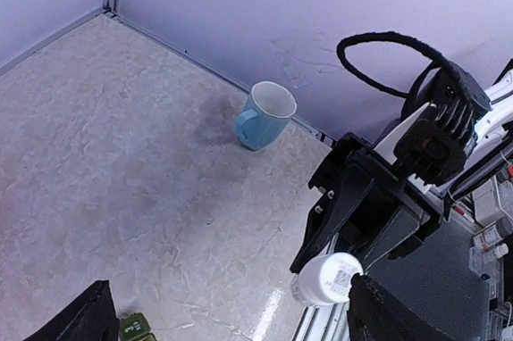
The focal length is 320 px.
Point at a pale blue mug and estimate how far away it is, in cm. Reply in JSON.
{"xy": [264, 132], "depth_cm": 53.6}
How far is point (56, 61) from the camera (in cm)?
58.2
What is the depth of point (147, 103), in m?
0.583
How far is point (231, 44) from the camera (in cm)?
71.4
